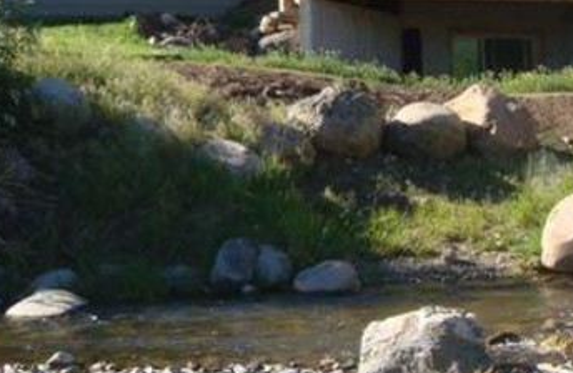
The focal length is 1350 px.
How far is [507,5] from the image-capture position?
22.7 metres

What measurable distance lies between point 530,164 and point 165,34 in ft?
25.9

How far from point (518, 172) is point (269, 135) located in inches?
108

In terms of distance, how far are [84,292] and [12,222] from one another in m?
1.42

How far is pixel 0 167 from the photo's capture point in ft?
43.3

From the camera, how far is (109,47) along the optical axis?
674 inches

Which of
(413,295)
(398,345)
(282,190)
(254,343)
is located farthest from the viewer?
(282,190)

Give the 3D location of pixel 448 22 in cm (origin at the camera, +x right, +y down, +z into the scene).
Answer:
(269, -272, 2225)

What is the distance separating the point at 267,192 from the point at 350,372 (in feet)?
18.6

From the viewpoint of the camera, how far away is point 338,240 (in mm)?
12953

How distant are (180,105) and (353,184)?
6.87 feet

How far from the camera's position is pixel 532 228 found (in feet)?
43.6

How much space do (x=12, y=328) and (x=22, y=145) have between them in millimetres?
3842

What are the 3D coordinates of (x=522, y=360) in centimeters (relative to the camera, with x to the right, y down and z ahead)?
(144, 106, 828)

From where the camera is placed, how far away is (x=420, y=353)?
7443 mm

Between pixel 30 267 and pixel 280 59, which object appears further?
pixel 280 59

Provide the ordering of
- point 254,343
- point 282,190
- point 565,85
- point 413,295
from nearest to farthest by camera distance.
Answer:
point 254,343, point 413,295, point 282,190, point 565,85

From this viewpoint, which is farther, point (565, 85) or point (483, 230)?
point (565, 85)

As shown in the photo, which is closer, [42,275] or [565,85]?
[42,275]

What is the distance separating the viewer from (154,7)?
904 inches

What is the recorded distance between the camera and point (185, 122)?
14.2 meters

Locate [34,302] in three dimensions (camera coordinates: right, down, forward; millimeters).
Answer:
(-2058, 941, 11187)

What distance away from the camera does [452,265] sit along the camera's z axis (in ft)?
41.5
